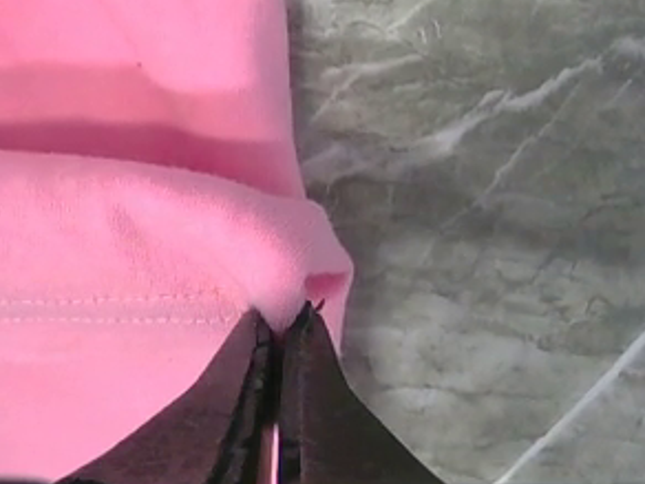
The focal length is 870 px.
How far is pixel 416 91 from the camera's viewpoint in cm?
16.5

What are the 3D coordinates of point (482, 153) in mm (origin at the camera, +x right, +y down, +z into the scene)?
(31, -17, 168)

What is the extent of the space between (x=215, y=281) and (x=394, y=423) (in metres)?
0.070

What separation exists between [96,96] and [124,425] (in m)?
0.075

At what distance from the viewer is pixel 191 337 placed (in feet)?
0.560

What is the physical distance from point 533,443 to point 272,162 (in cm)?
9.0

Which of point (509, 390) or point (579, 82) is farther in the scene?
point (509, 390)

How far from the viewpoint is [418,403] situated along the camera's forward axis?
199 millimetres

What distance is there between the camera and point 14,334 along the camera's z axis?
0.573 feet

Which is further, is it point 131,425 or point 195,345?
point 131,425

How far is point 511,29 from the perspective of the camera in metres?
0.156

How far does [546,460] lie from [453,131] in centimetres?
8.3

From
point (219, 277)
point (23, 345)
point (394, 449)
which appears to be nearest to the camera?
point (394, 449)

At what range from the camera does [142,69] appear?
16.3 centimetres

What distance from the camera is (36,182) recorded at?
0.157m

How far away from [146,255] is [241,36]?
42 mm

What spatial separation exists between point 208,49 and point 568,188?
7.3cm

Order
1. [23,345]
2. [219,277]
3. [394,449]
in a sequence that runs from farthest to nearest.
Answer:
[23,345], [219,277], [394,449]

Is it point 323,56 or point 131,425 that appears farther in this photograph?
point 131,425

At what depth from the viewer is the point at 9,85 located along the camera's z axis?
171mm

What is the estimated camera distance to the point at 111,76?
6.55 inches

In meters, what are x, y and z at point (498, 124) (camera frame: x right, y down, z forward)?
(0.033, -0.022, 0.165)

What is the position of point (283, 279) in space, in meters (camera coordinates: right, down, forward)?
(-0.007, 0.006, 0.145)
